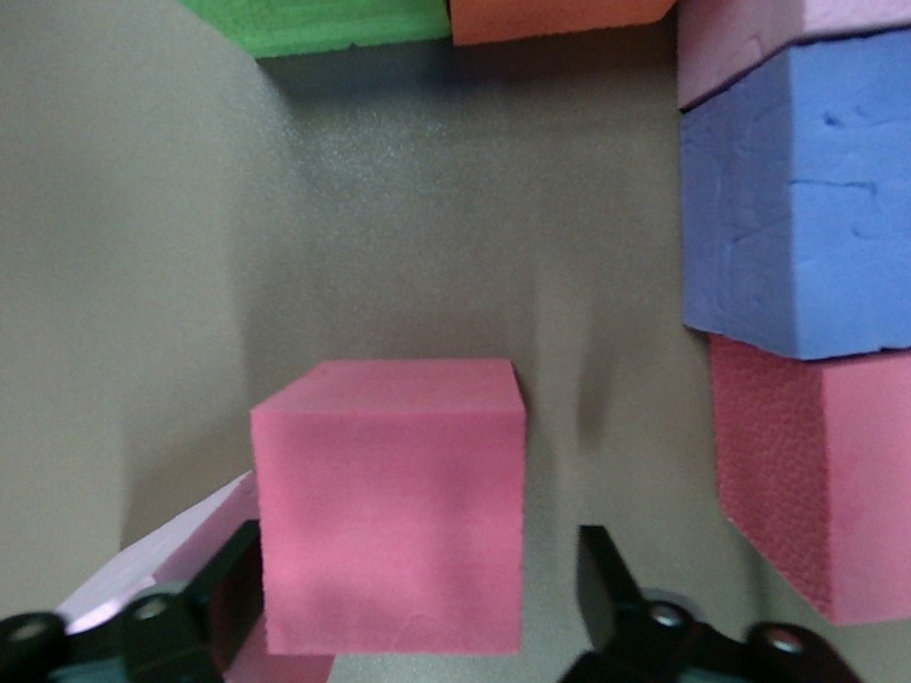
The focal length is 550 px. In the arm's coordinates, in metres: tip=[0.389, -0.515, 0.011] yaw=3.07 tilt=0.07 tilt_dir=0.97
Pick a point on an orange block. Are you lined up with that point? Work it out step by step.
Orange block: at (504, 24)
Where the gripper would land: (425, 556)
Error right in the image ≈ 0.025 m
Error up in the image ≈ 0.149 m
Image right, in the arm's axes = (cos(yaw), sin(yaw)) = (cos(3.07), sin(3.07)) = (-0.997, 0.072)
Image up, in the arm's axes = (-sin(yaw), cos(yaw)) = (-0.072, -0.997)
Move = error right · image right + error up · image up = 0.025 · (-0.997, 0.072) + 0.149 · (-0.072, -0.997) = (-0.036, -0.147) m
Target = tip + move = (0.389, -0.515) + (-0.036, -0.147) = (0.353, -0.662) m
Distance to move = √((-0.036)² + (-0.147)²) = 0.151 m
Lined up (within 0.02 m)? 0.151 ≥ 0.02, so no
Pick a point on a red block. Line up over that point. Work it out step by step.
Red block: at (390, 461)
Where the gripper would land: (425, 556)
Error right in the image ≈ -0.002 m
Error up in the image ≈ 0.044 m
Image right, in the arm's axes = (cos(yaw), sin(yaw)) = (cos(3.07), sin(3.07)) = (-0.997, 0.072)
Image up, in the arm's axes = (-sin(yaw), cos(yaw)) = (-0.072, -0.997)
Move = error right · image right + error up · image up = -0.002 · (-0.997, 0.072) + 0.044 · (-0.072, -0.997) = (-0.001, -0.044) m
Target = tip + move = (0.389, -0.515) + (-0.001, -0.044) = (0.388, -0.559) m
Distance to move = √((-0.001)² + (-0.044)²) = 0.044 m
Lined up before the move (within 0.02 m)? 0.044 ≥ 0.02, so no
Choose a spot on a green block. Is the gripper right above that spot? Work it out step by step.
Green block: at (266, 27)
Where the gripper would land: (425, 556)
Error right in the image ≈ -0.036 m
Error up in the image ≈ 0.146 m
Image right, in the arm's axes = (cos(yaw), sin(yaw)) = (cos(3.07), sin(3.07)) = (-0.997, 0.072)
Image up, in the arm's axes = (-sin(yaw), cos(yaw)) = (-0.072, -0.997)
Move = error right · image right + error up · image up = -0.036 · (-0.997, 0.072) + 0.146 · (-0.072, -0.997) = (0.025, -0.148) m
Target = tip + move = (0.389, -0.515) + (0.025, -0.148) = (0.414, -0.663) m
Distance to move = √(0.025² + (-0.148)²) = 0.150 m
Lined up (within 0.02 m)? 0.150 ≥ 0.02, so no
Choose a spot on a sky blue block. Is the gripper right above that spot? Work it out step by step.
Sky blue block: at (794, 155)
Where the gripper would land: (425, 556)
Error right in the image ≈ 0.080 m
Error up in the image ≈ 0.105 m
Image right, in the arm's axes = (cos(yaw), sin(yaw)) = (cos(3.07), sin(3.07)) = (-0.997, 0.072)
Image up, in the arm's axes = (-sin(yaw), cos(yaw)) = (-0.072, -0.997)
Move = error right · image right + error up · image up = 0.080 · (-0.997, 0.072) + 0.105 · (-0.072, -0.997) = (-0.087, -0.099) m
Target = tip + move = (0.389, -0.515) + (-0.087, -0.099) = (0.302, -0.614) m
Distance to move = √((-0.087)² + (-0.099)²) = 0.132 m
Lined up (within 0.02 m)? 0.132 ≥ 0.02, so no
